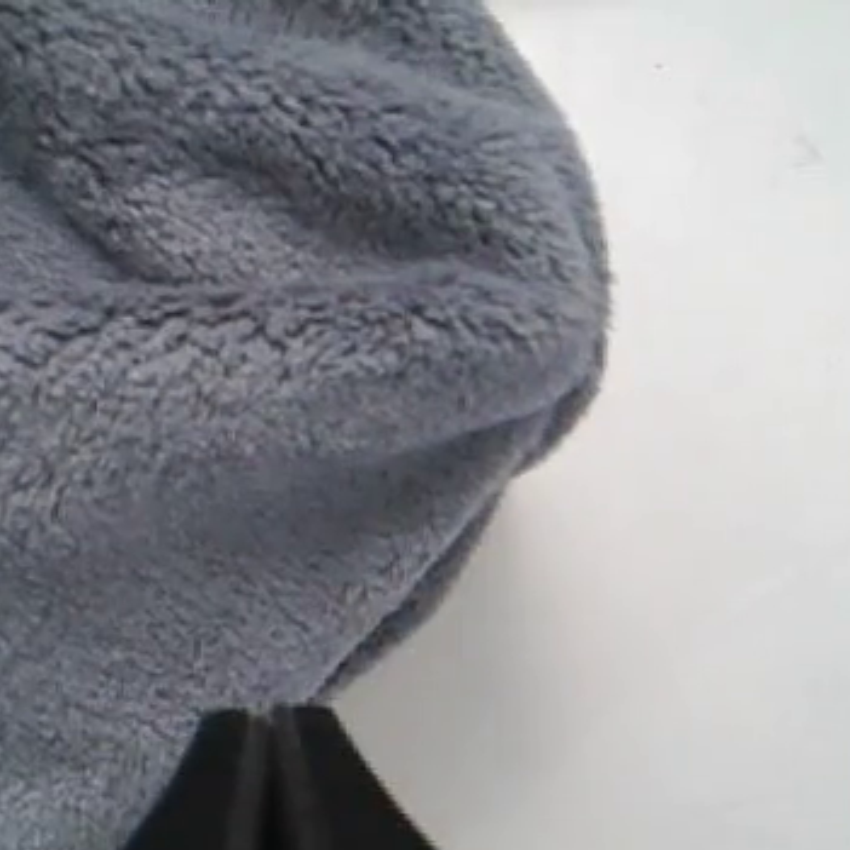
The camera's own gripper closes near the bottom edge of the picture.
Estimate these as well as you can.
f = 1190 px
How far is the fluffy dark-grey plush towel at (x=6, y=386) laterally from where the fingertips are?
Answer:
For the fluffy dark-grey plush towel: 3.1 centimetres left.
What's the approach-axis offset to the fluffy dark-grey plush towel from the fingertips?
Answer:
Approximately 3.6 centimetres.
